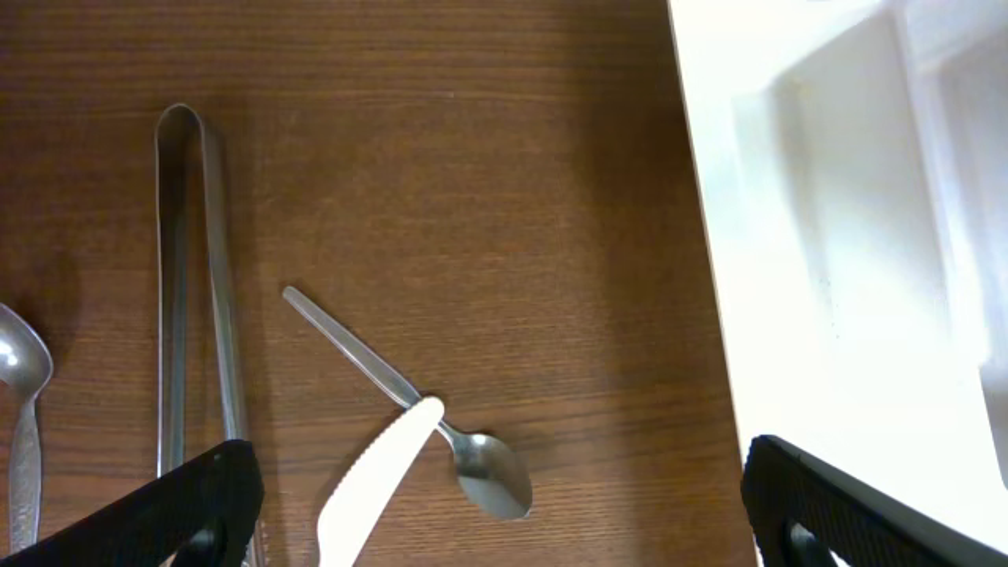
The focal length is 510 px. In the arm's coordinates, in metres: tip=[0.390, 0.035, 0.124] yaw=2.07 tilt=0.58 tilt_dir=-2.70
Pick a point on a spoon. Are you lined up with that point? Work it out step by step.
Spoon: at (495, 481)
Going straight down, the gripper lands at: (492, 396)
Offset right in the image ≈ 0.002 m
Offset up in the image ≈ -0.033 m
Image right, in the arm's axes = (cos(yaw), sin(yaw)) = (cos(2.07), sin(2.07)) = (-0.479, 0.878)
Image up, in the arm's axes = (-sin(yaw), cos(yaw)) = (-0.878, -0.479)
Move = offset right · image right + offset up · image up = 0.002 · (-0.479, 0.878) + (-0.033) · (-0.878, -0.479) = (0.028, 0.018) m
New position = tip + move = (0.390, 0.035) + (0.028, 0.018) = (0.418, 0.053) m
Length of the move = √(0.028² + 0.018²) = 0.033 m
Lined up (within 0.02 m)? 0.033 ≥ 0.02, so no
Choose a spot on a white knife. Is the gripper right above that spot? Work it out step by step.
White knife: at (363, 495)
Going straight down, the gripper lands at: (492, 396)
Offset right in the image ≈ -0.055 m
Offset up in the image ≈ -0.042 m
Image right, in the arm's axes = (cos(yaw), sin(yaw)) = (cos(2.07), sin(2.07)) = (-0.479, 0.878)
Image up, in the arm's axes = (-sin(yaw), cos(yaw)) = (-0.878, -0.479)
Move = offset right · image right + offset up · image up = -0.055 · (-0.479, 0.878) + (-0.042) · (-0.878, -0.479) = (0.063, -0.028) m
New position = tip + move = (0.390, 0.035) + (0.063, -0.028) = (0.453, 0.007) m
Length of the move = √(0.063² + (-0.028)²) = 0.069 m
Lined up (within 0.02 m)? 0.069 ≥ 0.02, so no
